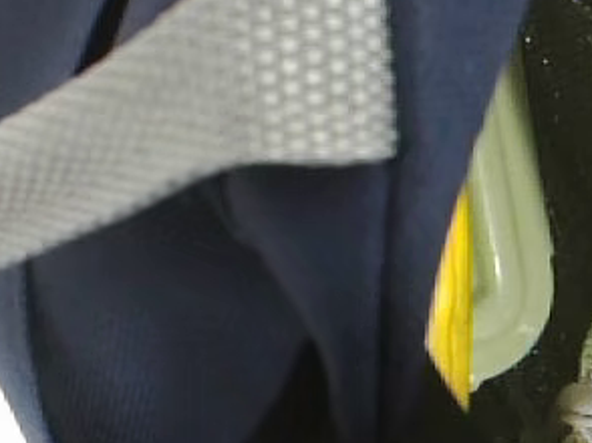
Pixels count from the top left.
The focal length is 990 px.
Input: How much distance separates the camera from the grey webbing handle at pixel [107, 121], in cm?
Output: About 9.4 centimeters.
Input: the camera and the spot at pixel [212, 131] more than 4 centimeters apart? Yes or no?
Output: Yes.
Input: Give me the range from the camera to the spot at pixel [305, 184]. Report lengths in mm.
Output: About 91 millimeters.
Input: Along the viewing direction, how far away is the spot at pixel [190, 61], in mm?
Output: About 89 millimeters.
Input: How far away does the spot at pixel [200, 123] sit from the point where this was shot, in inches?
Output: About 3.5 inches.
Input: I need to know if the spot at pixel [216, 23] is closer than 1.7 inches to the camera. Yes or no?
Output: No.
